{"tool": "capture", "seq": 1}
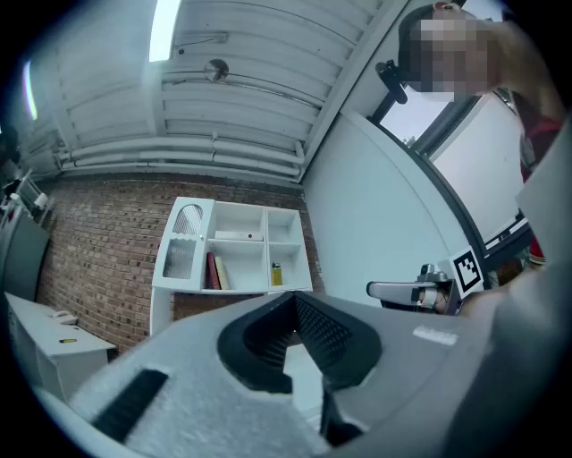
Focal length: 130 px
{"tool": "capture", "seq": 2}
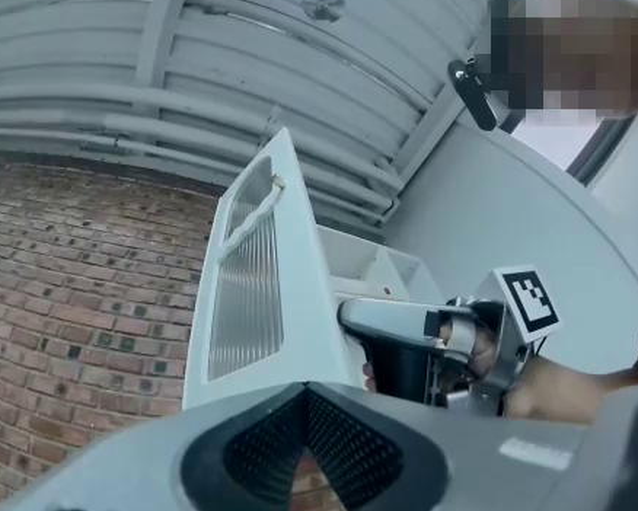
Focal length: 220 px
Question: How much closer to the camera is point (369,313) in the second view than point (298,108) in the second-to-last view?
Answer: 104 cm

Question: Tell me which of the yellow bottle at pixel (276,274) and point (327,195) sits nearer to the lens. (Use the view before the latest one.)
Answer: the yellow bottle at pixel (276,274)

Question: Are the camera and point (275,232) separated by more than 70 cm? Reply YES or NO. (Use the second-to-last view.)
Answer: YES

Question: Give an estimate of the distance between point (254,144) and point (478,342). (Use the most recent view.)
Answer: 132 cm

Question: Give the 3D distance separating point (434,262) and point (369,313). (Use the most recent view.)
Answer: 145 cm

